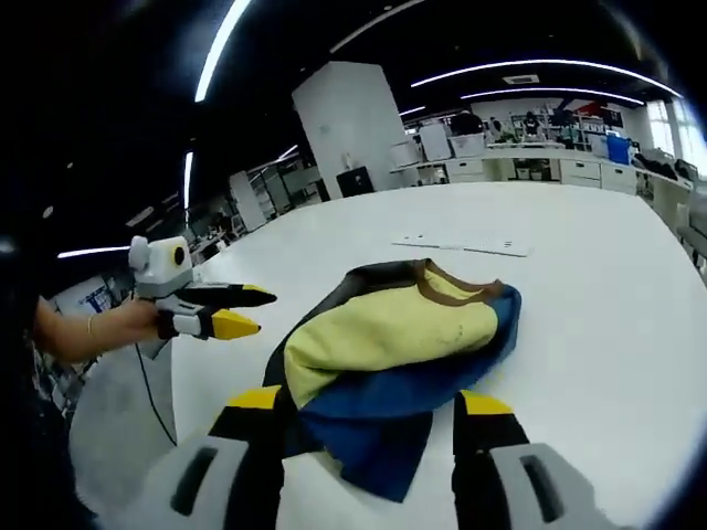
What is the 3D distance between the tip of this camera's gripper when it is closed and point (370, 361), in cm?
5.0

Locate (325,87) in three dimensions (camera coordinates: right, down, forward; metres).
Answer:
(-0.523, -2.567, 2.221)

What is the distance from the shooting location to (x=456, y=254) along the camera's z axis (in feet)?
1.283

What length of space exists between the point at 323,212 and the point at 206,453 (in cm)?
119.9

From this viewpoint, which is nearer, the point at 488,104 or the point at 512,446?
the point at 512,446

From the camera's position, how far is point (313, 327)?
19.3 centimetres

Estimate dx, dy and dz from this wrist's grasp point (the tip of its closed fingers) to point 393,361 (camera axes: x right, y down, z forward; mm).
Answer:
(11, 7, 50)

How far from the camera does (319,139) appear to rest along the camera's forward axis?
2796 mm

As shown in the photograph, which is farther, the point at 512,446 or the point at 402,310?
the point at 402,310

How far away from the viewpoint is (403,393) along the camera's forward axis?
159 mm

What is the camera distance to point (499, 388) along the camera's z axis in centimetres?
17.2

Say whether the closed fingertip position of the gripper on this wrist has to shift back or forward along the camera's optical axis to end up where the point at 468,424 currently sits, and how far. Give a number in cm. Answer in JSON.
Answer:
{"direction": "back", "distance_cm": 5.9}

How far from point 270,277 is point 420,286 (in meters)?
0.446

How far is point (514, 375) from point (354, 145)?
2.952 meters

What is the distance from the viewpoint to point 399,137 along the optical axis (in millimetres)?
2867

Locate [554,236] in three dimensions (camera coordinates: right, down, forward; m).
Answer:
(0.355, -0.088, 0.327)

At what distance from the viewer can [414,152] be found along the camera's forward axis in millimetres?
2277

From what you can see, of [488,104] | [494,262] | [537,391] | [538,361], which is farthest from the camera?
[488,104]

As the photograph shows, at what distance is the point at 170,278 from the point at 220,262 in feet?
3.690

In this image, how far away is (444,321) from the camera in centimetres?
19.9

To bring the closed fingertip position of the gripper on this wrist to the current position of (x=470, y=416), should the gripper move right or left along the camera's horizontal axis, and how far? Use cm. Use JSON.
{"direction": "right", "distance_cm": 2.9}

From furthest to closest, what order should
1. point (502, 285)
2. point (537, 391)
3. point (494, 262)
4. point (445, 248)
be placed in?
point (445, 248) > point (494, 262) > point (502, 285) > point (537, 391)

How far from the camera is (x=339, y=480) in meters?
0.142

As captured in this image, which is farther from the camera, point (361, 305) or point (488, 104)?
point (488, 104)

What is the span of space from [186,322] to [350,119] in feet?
9.720

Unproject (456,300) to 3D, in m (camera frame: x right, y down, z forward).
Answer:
(0.117, 0.022, 0.282)

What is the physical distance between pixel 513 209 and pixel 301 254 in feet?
1.997
